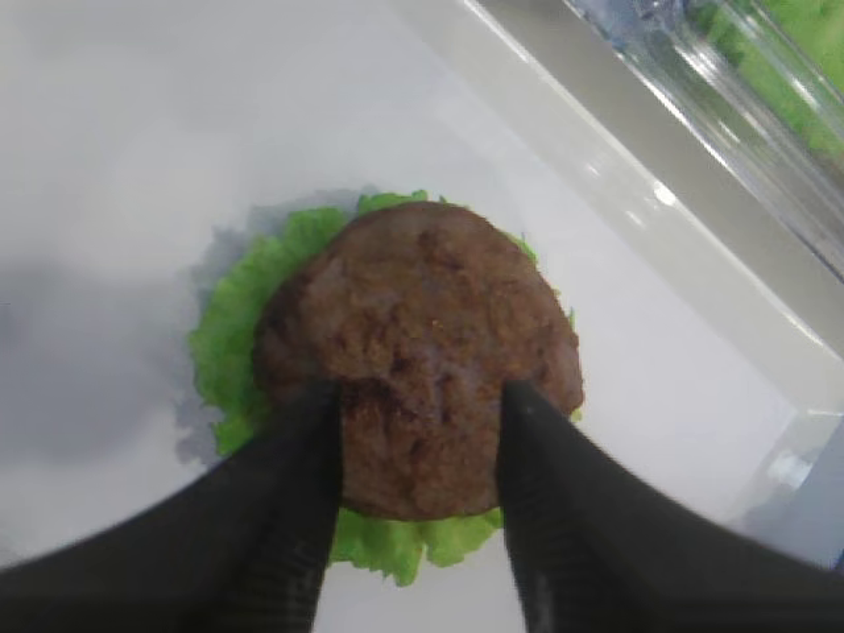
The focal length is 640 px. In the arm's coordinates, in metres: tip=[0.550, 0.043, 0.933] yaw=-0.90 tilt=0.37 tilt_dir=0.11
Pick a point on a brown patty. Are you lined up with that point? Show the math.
Brown patty: pixel (423, 310)
Where the gripper would land: (382, 375)
Offset right in the image ≈ 0.011 m
Offset up in the image ≈ 0.018 m
Image right, in the arm's axes = (cos(yaw), sin(yaw)) = (cos(-0.90), sin(-0.90)) = (0.622, -0.783)
Image up, in the arm's axes = (-sin(yaw), cos(yaw)) = (0.783, 0.622)
Move = offset right × image right + offset up × image up = 0.011 × (0.622, -0.783) + 0.018 × (0.783, 0.622) = (0.021, 0.003) m
Target = tip + move = (0.550, 0.043) + (0.021, 0.003) = (0.571, 0.046) m
Length of the move = √(0.021² + 0.003²) = 0.021 m
Lined up (within 0.02 m)? 0.021 ≥ 0.02, so no
